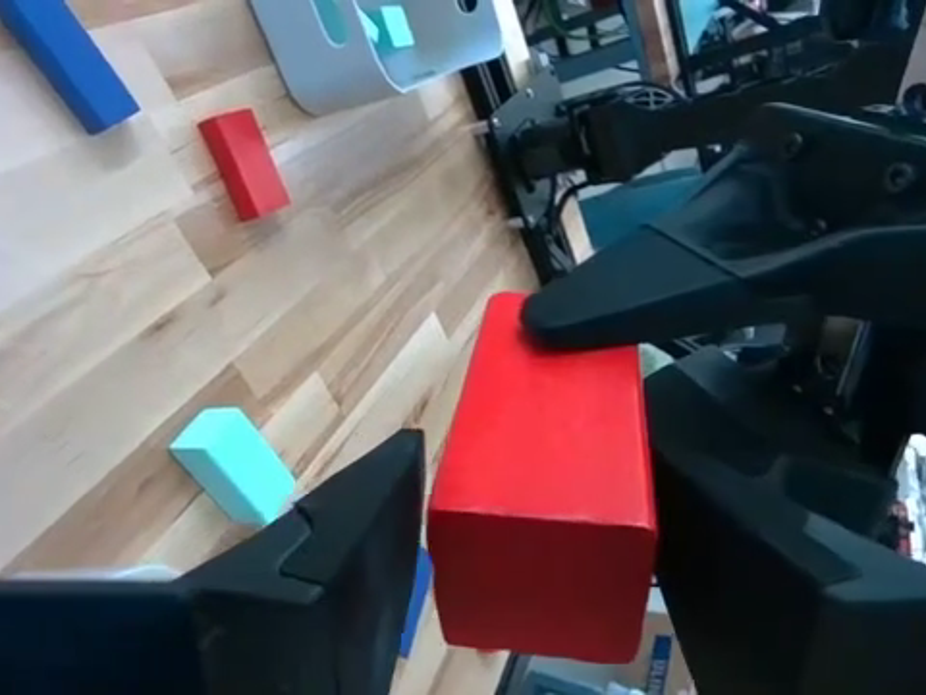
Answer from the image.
Operator: If the image were spun half a turn in its own plane, would the red block @ [541, 508] lie to the left or right of the teal block @ [222, 452]?
Robot: left
Operator: If you rotated the image a full 360 degrees, which side of the teal block @ [222, 452] would the red block @ [541, 508] be on, right or left?
Robot: right
